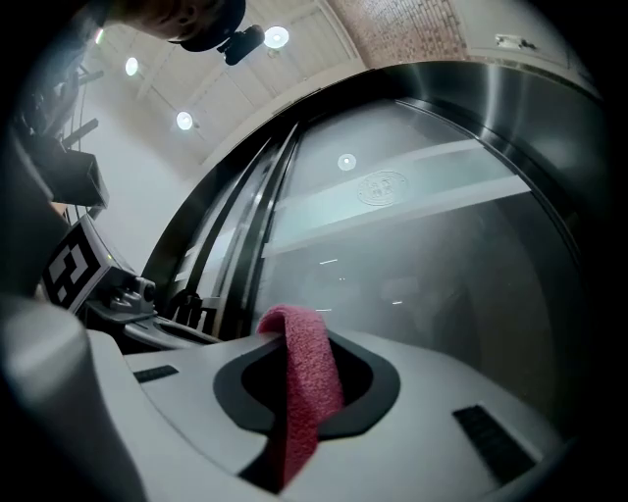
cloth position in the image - (305, 377)
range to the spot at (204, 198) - 116.5 centimetres
